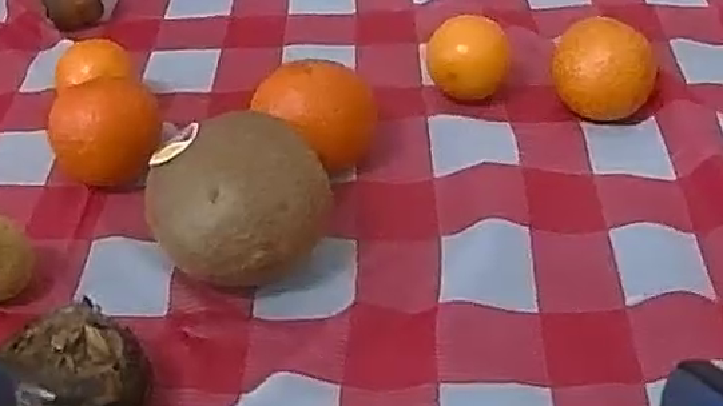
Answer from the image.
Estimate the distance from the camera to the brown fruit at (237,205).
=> 27.6 centimetres
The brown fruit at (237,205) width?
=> 5.2 centimetres
